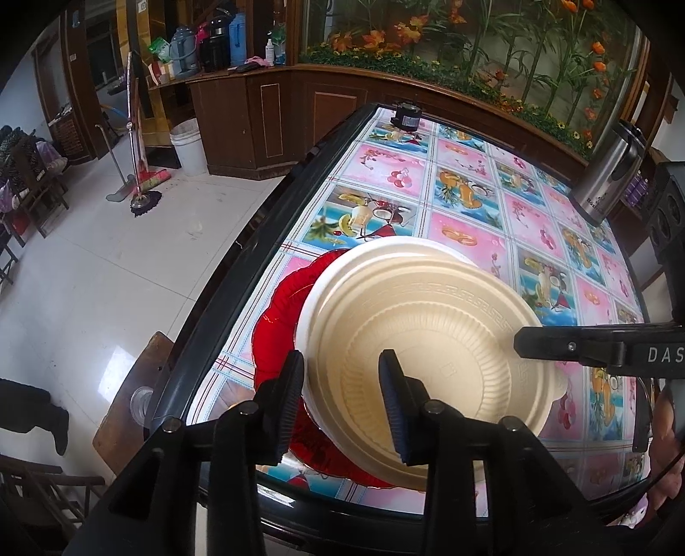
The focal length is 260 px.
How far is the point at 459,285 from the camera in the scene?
0.166 metres

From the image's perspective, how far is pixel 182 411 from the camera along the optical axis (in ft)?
0.614

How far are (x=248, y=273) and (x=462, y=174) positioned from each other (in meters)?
0.418

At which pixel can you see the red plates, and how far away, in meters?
(273,338), 0.195 meters

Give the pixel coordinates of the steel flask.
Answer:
(608, 175)

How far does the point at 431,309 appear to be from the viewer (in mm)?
168

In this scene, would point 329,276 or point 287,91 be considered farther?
point 287,91

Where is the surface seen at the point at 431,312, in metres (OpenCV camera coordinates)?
(0.059, 0.016, 0.168)

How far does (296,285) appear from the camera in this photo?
0.218 metres

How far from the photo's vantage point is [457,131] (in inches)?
21.65

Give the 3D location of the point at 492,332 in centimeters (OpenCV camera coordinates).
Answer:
(10.2, 3.0, 15.6)

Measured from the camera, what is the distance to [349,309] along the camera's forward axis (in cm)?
15.4

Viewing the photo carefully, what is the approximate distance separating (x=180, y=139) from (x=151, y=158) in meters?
0.627

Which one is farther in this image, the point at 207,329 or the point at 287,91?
the point at 287,91

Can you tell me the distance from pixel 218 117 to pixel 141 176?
3.059 feet

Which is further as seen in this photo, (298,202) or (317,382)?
(298,202)

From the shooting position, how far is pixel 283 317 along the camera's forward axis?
0.676 ft

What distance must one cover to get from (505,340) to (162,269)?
143.8 centimetres

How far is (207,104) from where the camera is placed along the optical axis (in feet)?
3.603
